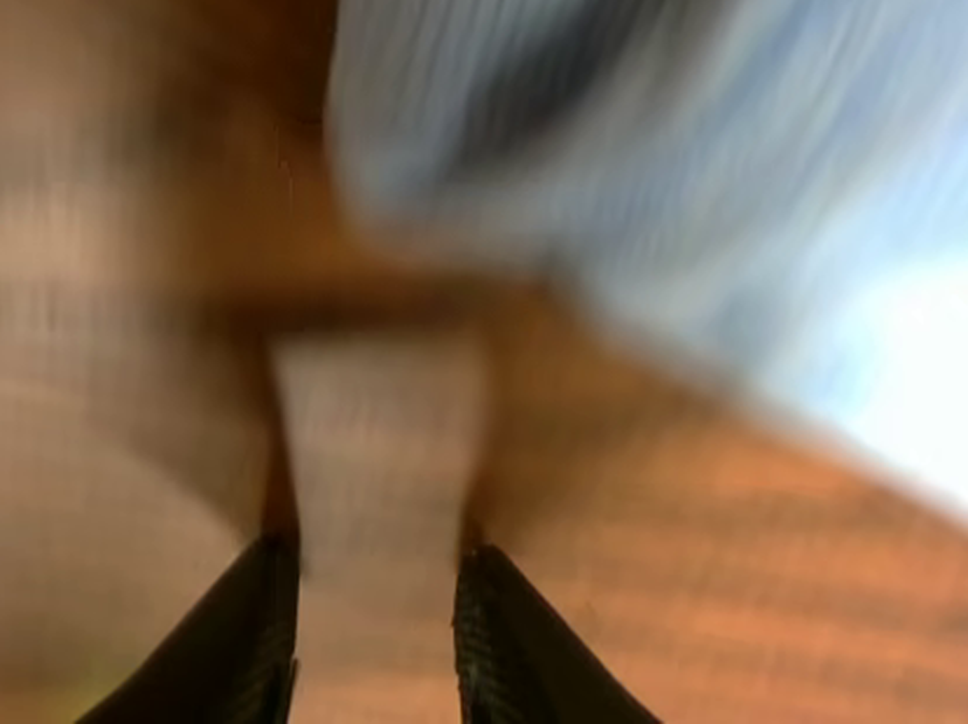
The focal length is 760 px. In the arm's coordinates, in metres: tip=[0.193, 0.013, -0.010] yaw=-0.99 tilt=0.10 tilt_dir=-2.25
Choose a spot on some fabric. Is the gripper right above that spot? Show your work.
Fabric: pixel (735, 103)
Where the gripper would land: (374, 562)
Gap right in the picture ≈ 0.031 m
Gap up in the picture ≈ 0.060 m
Picture right, in the arm's axes = (cos(yaw), sin(yaw)) = (cos(-0.99), sin(-0.99)) = (0.549, -0.836)
Picture up, in the arm's axes = (-sin(yaw), cos(yaw)) = (0.836, 0.549)
Move = gap right × picture right + gap up × picture up = 0.031 × (0.549, -0.836) + 0.060 × (0.836, 0.549) = (0.067, 0.007) m
New position = tip + move = (0.193, 0.013) + (0.067, 0.007) = (0.260, 0.020) m
Length of the move = √(0.067² + 0.007²) = 0.067 m
Lined up (within 0.02 m)? 0.067 ≥ 0.02, so no
